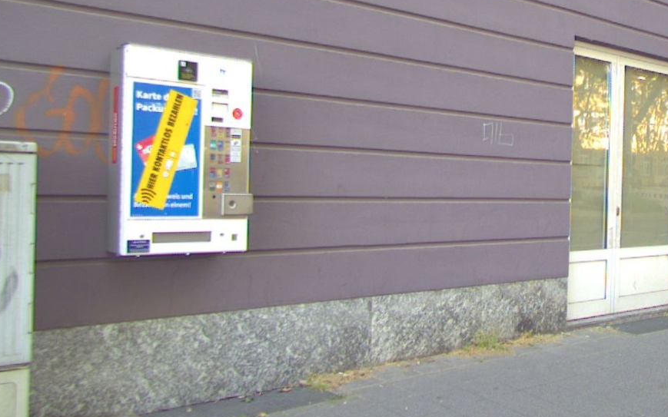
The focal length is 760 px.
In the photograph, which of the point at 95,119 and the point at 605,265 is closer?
the point at 95,119

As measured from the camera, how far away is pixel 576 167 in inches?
259

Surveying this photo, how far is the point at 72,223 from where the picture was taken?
4209mm

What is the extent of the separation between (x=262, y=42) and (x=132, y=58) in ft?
2.95

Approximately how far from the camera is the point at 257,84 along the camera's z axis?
15.4ft

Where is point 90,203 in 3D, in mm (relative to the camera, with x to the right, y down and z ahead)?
(-1215, -28, 4246)

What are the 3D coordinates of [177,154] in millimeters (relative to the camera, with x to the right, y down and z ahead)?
(-785, -275, 4203)

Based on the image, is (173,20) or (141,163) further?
(173,20)

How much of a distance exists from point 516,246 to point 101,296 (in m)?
3.11

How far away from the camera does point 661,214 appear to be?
7301 mm

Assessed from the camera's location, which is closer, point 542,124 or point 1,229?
point 1,229

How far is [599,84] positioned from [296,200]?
3.33m

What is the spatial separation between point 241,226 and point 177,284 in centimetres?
48

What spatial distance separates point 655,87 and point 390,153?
11.4 feet

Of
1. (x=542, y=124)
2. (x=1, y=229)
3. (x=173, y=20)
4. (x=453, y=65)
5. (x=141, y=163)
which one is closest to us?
(x=1, y=229)

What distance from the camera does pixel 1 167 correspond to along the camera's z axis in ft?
12.2

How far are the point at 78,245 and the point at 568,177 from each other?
12.7 feet

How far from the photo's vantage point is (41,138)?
163 inches

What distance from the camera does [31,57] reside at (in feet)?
13.3

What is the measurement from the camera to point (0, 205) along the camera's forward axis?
146 inches

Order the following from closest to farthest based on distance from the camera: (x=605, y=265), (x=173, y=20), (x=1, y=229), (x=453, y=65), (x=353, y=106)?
(x=1, y=229)
(x=173, y=20)
(x=353, y=106)
(x=453, y=65)
(x=605, y=265)

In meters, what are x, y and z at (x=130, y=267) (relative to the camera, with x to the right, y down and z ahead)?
(-1.04, 0.30, 4.34)

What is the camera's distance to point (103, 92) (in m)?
4.25
